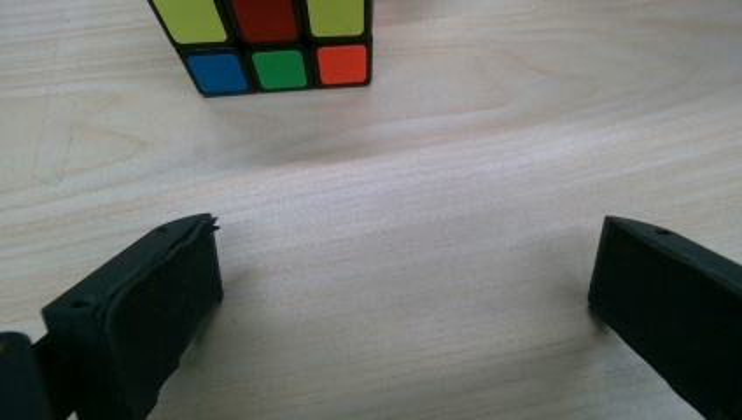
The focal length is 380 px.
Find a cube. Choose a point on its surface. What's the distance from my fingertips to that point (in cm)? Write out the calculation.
Where the fingertips would meet: pixel (403, 235), depth: about 11.4 cm
Cube: pixel (266, 44), depth: about 10.6 cm
Forward = object depth - fingertip depth = 10.6 - 11.4 = -0.8 cm
Right of the fingertips: about -3.9 cm
Down from the fingertips: about -5.4 cm
Distance = sqrt(forward^2 + right^2 + down^2) = sqrt((-0.8)^2 + (-3.9)^2 + (-5.4)^2) = 6.7 cm
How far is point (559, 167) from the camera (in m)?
0.113
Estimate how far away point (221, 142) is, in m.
0.117
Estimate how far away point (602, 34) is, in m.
0.137
